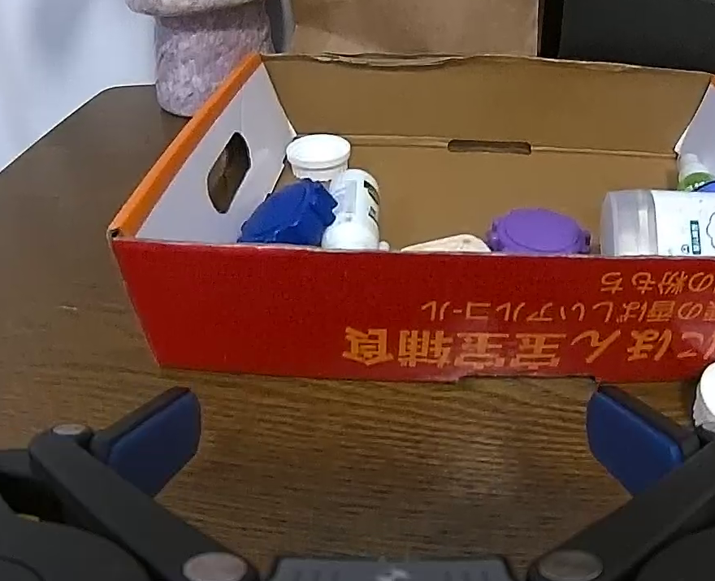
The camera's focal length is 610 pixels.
Who's closer to the camera, point (401, 451) or point (458, 218)? Tell me briefly.
Point (401, 451), it seems.

Does point (593, 185) fall at a range of less than 20 cm from the camera? Answer yes or no.
No.

Let me know the depth of point (216, 68). Tell me briefly.
46.3 cm or so.

Say the depth of point (515, 217). Tell me briefly.
I'd say 31.4 cm.

Point (175, 422) or point (64, 291): which one is farther away from the camera? Tell me briefly.
Point (64, 291) is the farther one.

How far off is point (458, 218) from point (64, 291)? Tell me briefly.
My estimate is 23.2 cm.

